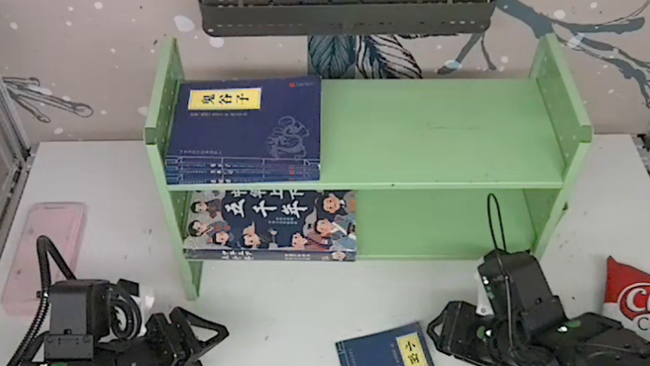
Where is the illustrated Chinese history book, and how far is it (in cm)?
(220, 224), 92.3 cm
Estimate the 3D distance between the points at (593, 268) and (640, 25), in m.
0.40
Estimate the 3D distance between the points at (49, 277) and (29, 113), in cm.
61.7
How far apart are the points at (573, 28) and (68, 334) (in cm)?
89.9
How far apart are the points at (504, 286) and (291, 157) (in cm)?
28.2
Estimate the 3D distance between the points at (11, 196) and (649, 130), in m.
1.18
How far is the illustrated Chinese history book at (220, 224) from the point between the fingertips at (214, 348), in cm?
17.1
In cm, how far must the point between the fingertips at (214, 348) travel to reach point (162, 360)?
10.5
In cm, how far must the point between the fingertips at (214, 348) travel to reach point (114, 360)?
15.8
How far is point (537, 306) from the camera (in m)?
0.71
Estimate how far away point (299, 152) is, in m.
0.80
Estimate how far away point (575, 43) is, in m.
1.12
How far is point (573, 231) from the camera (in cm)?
109.4
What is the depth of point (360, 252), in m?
0.91
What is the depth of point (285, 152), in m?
0.80
